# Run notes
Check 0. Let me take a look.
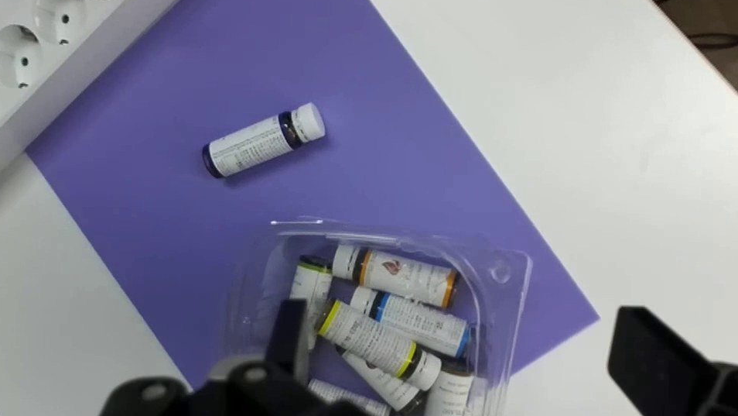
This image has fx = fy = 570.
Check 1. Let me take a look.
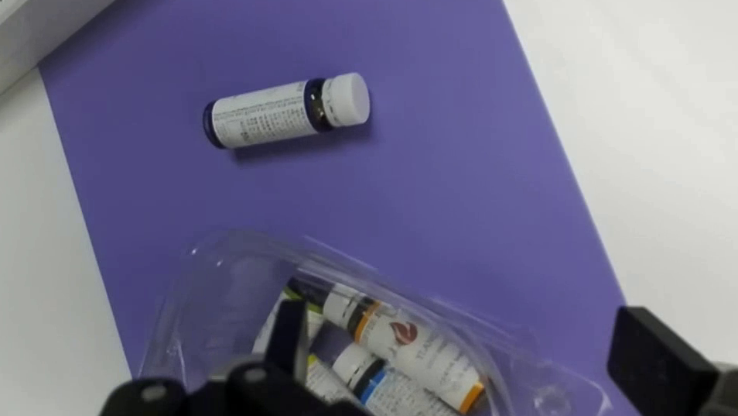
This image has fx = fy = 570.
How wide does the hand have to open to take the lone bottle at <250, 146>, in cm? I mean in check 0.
roughly 2.4 cm

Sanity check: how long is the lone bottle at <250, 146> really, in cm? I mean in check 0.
Best guess, 8.0 cm.

